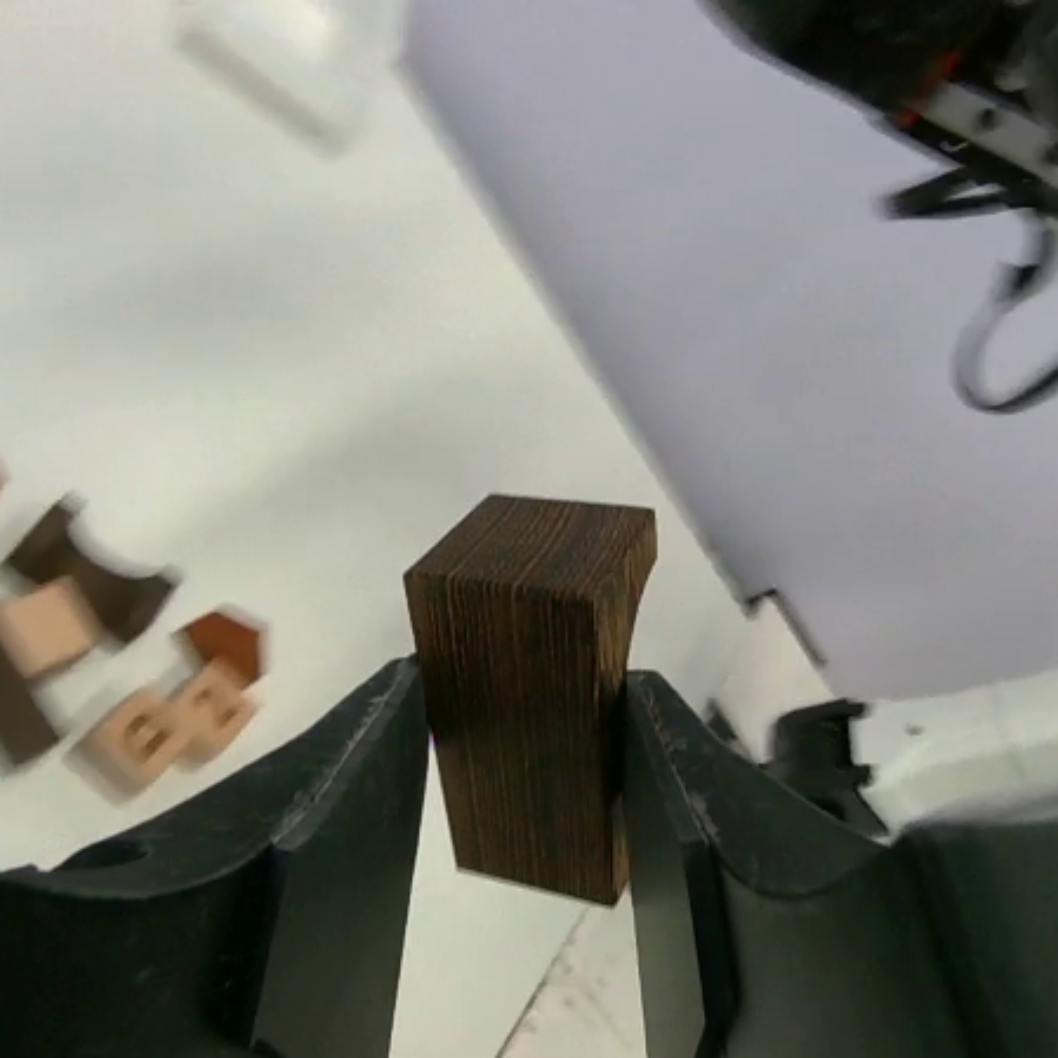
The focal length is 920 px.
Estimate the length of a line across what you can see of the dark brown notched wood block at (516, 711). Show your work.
Real span: about 6.3 cm
Endpoints: (501, 877), (537, 499)
Span in pixels = sqrt((537 - 501)^2 + (877 - 499)^2) = 380 px
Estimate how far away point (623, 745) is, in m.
0.137
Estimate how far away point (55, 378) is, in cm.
41.4
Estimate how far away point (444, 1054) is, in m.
0.435
